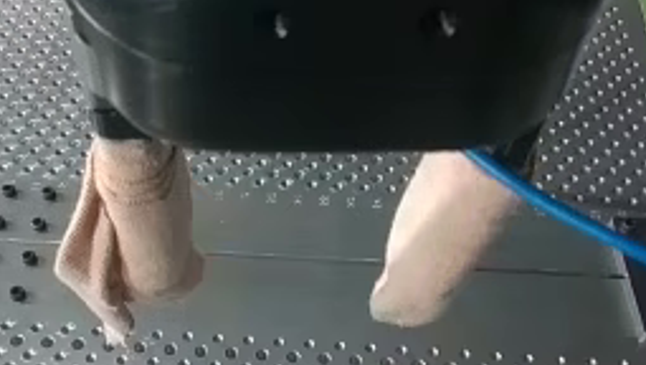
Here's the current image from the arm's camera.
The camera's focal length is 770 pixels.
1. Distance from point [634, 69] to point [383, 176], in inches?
around 10.6 inches
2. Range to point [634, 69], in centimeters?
around 71.7 centimeters
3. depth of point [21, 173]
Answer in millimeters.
around 576 millimeters
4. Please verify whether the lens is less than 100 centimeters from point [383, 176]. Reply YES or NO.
YES
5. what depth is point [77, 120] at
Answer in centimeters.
around 62.2 centimeters
